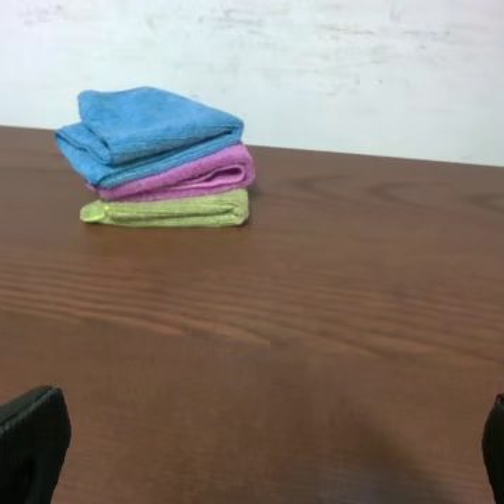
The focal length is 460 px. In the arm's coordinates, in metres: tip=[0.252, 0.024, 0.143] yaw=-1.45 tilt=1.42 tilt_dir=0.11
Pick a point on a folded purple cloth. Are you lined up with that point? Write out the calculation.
Folded purple cloth: pixel (193, 174)
Spot straight below the gripper: below the image
Gap right in the image ≈ -0.071 m
Gap up in the image ≈ 0.338 m
Image right, in the arm's axes = (cos(yaw), sin(yaw)) = (cos(-1.45), sin(-1.45)) = (0.121, -0.993)
Image up, in the arm's axes = (-sin(yaw), cos(yaw)) = (0.993, 0.121)
Move = gap right · image right + gap up · image up = -0.071 · (0.121, -0.993) + 0.338 · (0.993, 0.121) = (0.327, 0.111) m
Goal = tip + move = (0.252, 0.024) + (0.327, 0.111) = (0.579, 0.135) m
Distance to move = √(0.327² + 0.111²) = 0.345 m
Lined up (within 0.02 m)? 0.345 ≥ 0.02, so no
